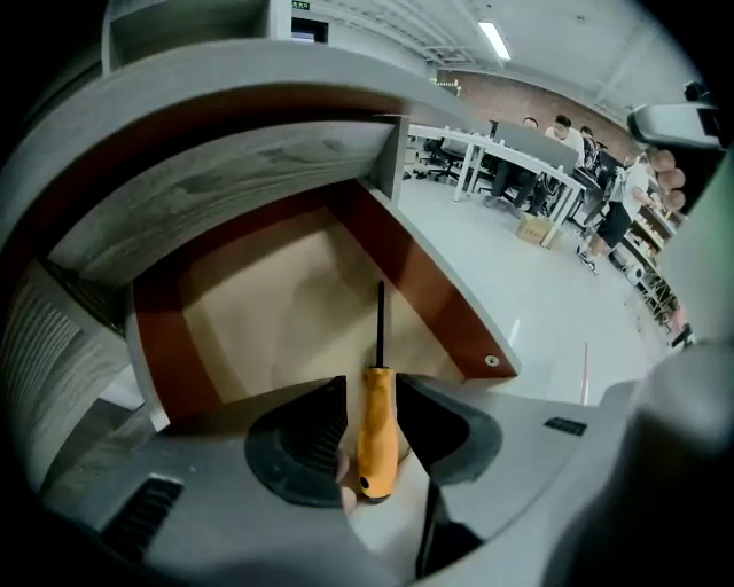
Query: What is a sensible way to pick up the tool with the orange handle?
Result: Grip it firmly by the handle
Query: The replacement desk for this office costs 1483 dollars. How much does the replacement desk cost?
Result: The replacement desk costs 1483 dollars.
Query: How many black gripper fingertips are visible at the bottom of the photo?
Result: There are two black gripper fingertips.
Query: Checking: how far is point column 473, row 218 from my camera right now? Reply in plain English.
Result: The depth of point column 473, row 218 is 62.2 inches.
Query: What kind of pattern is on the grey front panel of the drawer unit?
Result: Wood grain
